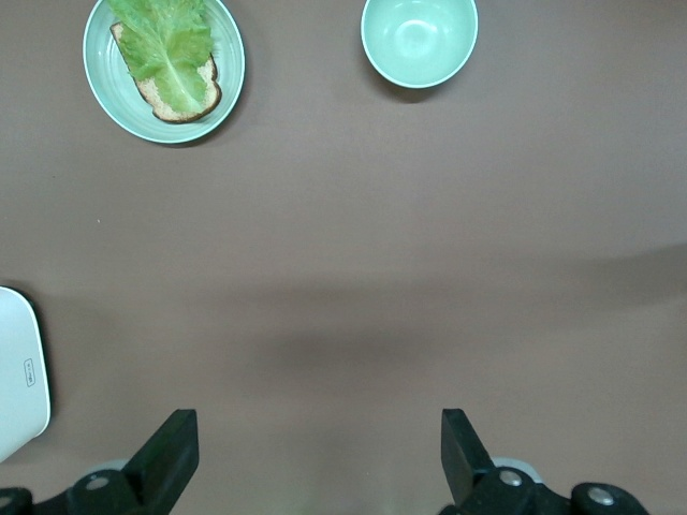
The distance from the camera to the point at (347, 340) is 0.60 meters.
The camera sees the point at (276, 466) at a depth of 0.64 meters.
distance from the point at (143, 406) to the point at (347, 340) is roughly 0.32 meters
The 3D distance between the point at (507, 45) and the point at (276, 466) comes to 0.68 meters.
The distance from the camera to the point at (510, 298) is 0.59 meters.
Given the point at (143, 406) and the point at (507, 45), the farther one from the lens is the point at (143, 406).
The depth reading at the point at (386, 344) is 0.60 meters.
